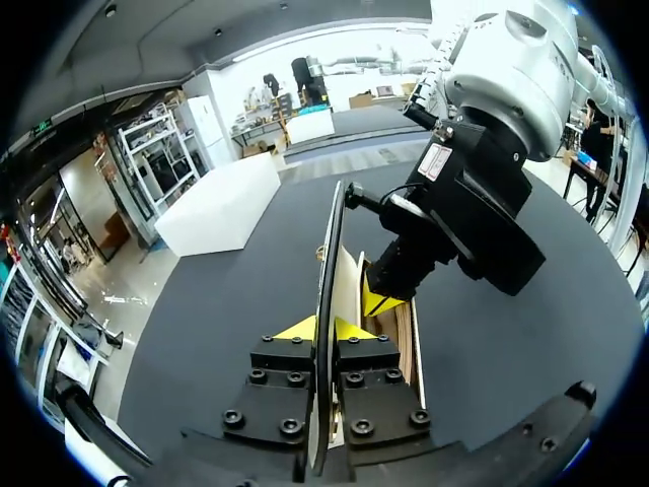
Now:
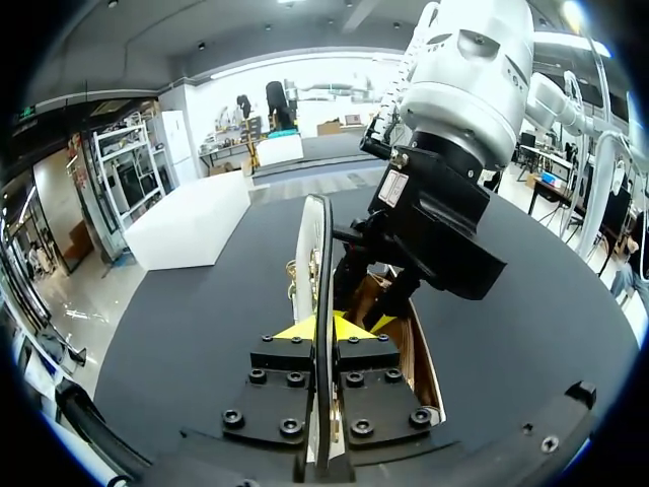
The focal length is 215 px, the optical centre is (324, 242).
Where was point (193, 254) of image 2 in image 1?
[223, 239]
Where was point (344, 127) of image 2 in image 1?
[376, 99]
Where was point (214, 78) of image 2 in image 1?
[237, 61]
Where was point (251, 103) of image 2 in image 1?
[279, 81]
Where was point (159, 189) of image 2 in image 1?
[193, 172]
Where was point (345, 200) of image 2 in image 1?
[375, 177]
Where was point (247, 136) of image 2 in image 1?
[279, 113]
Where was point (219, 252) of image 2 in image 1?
[249, 235]
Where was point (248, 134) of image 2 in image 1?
[280, 111]
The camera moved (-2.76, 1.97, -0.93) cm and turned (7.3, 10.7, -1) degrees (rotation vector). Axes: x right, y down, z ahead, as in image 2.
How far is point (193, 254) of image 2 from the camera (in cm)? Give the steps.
Same point in image 1: (223, 239)
Lens distortion: too large to triangulate
Estimated depth ≈ 48.8 cm
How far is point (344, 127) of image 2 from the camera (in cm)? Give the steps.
Same point in image 1: (376, 99)
Lens distortion: too large to triangulate
Estimated depth ≈ 449.2 cm
